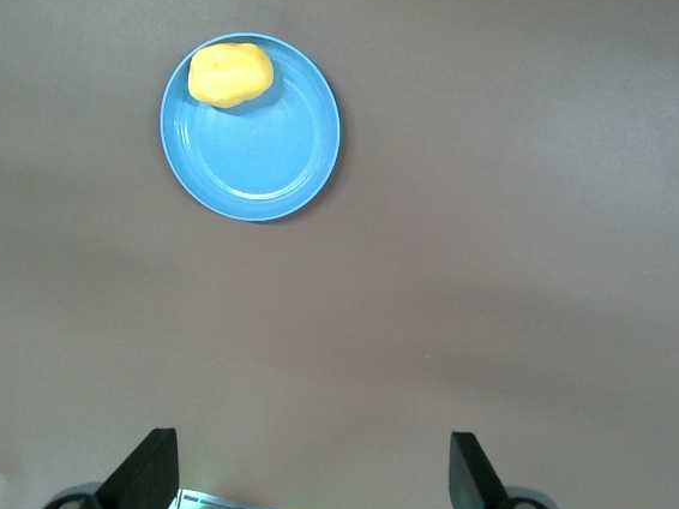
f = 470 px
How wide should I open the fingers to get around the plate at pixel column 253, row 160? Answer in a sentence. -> The real width of the plate at pixel column 253, row 160 is roughly 7.9 in.
